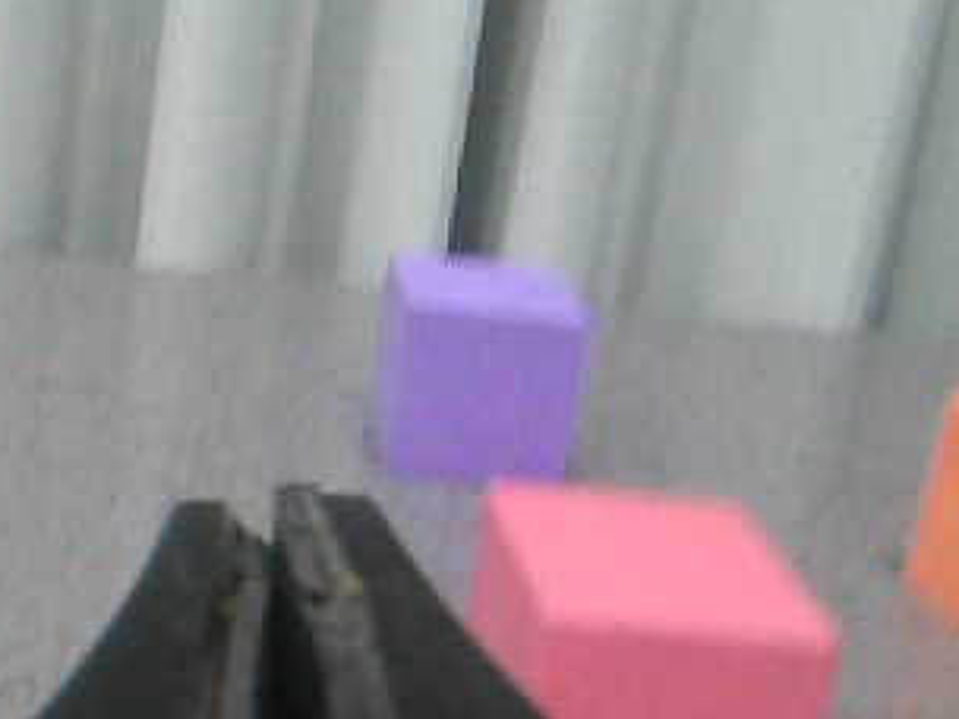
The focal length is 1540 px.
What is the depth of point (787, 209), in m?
0.762
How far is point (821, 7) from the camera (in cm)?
73.7
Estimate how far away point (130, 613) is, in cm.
10.1
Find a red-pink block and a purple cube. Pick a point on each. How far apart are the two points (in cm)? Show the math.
Red-pink block: at (645, 616), depth ≈ 30.5 cm
Purple cube: at (484, 335), depth ≈ 50.4 cm
Difference across the image ≈ 4.4 cm
Depth difference = 50.4 − 30.5 = 19.9 cm
Straight-line distance = √(difference across the image² + depth difference²) = √(4.4² + 19.9²) = 20.4 cm
